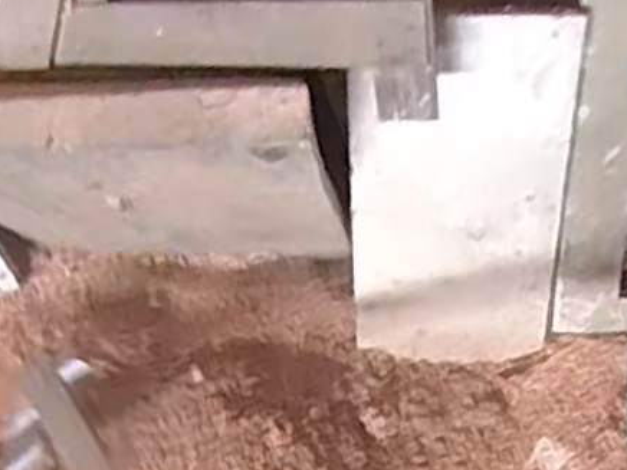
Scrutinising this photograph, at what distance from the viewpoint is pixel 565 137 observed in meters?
0.891

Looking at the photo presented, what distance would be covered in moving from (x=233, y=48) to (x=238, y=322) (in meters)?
0.397

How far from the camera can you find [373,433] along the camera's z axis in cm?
100.9

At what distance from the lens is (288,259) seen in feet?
3.642

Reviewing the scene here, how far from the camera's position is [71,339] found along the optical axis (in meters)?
1.082

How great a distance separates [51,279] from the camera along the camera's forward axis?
3.709 ft

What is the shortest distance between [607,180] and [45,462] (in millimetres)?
641

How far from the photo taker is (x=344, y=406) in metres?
1.023

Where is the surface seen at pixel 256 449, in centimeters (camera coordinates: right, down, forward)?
(-5.4, 21.9, 96.8)

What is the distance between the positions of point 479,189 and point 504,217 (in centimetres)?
4.5

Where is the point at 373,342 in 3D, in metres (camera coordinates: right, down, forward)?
(0.072, 0.123, 1.066)

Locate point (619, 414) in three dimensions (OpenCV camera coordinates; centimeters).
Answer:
(34.7, 20.4, 101.7)

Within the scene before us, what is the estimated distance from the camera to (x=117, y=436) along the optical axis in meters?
1.035

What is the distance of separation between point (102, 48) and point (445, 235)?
0.371 metres

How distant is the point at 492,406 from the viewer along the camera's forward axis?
1.051 metres

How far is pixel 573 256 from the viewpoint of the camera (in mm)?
974

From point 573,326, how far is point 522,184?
208mm

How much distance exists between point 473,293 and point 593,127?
0.232m
